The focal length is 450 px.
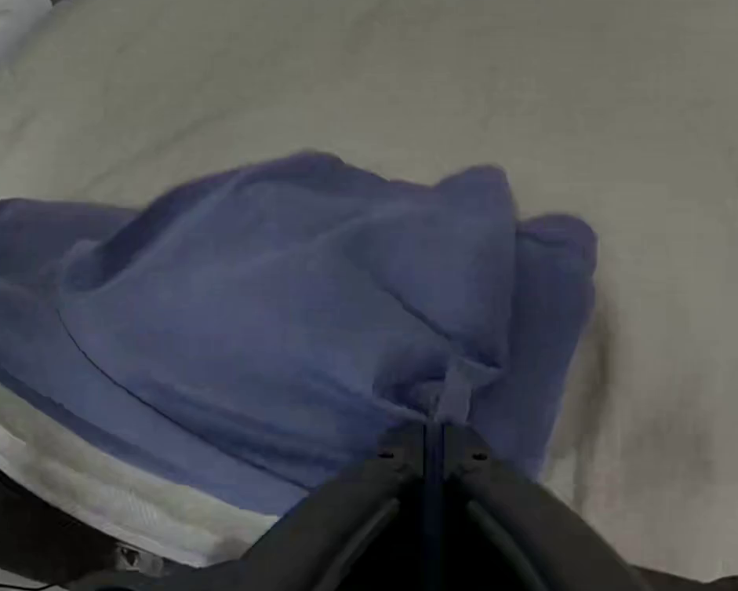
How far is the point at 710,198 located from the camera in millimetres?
205

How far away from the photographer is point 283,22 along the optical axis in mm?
417

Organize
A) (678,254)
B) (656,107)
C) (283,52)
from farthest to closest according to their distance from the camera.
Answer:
(283,52) > (656,107) > (678,254)

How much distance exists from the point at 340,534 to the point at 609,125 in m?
0.28

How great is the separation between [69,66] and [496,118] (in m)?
0.67

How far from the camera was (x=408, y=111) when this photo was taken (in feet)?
0.96

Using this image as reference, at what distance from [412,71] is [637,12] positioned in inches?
9.30

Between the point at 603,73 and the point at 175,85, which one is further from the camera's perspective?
the point at 175,85

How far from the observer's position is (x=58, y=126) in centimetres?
42.7

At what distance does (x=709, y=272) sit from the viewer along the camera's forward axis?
19.0 centimetres

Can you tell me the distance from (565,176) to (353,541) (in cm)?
23.2

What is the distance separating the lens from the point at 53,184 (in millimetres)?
362

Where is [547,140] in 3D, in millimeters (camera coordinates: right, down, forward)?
(111, -96, 253)

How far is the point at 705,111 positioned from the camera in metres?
0.23

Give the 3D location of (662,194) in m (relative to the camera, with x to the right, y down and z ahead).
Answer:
(0.169, -0.055, 0.215)

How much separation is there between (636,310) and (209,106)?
36.3 centimetres

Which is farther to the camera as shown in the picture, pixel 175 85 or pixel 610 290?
pixel 175 85

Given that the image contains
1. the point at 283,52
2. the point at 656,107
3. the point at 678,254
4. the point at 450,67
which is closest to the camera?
the point at 678,254

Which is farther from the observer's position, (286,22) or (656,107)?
(286,22)

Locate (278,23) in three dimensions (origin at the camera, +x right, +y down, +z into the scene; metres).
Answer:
(-0.108, -0.286, 0.416)

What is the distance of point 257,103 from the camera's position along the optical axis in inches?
13.36

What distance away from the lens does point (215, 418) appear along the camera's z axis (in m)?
0.20

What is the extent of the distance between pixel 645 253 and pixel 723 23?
0.31 metres
